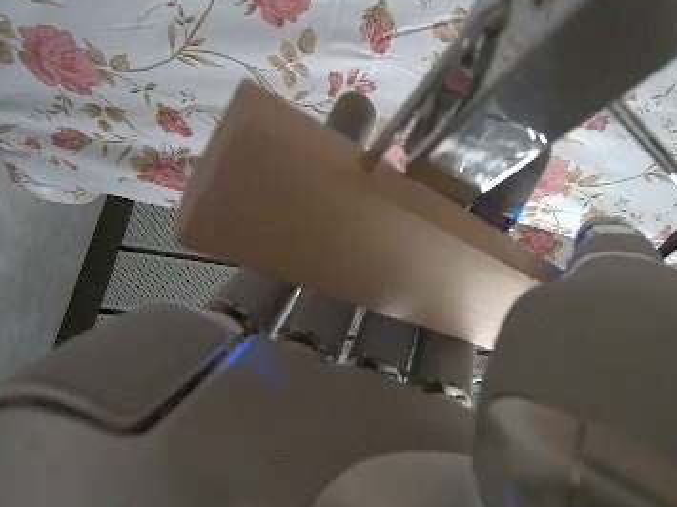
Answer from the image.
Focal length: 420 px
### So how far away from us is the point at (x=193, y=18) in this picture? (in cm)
46.4 centimeters

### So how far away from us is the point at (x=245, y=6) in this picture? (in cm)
44.7 centimeters

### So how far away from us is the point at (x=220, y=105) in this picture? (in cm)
54.4 centimeters

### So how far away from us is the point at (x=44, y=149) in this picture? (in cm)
65.3 centimeters

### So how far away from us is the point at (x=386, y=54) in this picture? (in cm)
45.9 centimeters

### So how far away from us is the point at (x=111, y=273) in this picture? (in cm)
138.8 centimeters

